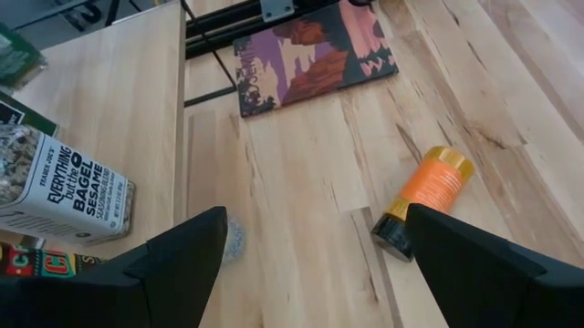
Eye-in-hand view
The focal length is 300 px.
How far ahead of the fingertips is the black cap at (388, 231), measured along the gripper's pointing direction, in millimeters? 132 millimeters
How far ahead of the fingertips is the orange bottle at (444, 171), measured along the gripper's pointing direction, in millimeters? 158 millimeters
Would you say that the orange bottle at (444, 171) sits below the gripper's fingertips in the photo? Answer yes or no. no
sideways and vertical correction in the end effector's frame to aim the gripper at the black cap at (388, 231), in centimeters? right by 7.3 centimeters; down by 8.9 centimeters
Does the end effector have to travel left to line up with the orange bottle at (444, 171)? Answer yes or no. no
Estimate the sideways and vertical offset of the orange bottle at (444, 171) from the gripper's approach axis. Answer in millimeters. right by 128 millimeters; down by 41 millimeters
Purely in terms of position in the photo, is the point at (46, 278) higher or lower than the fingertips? lower
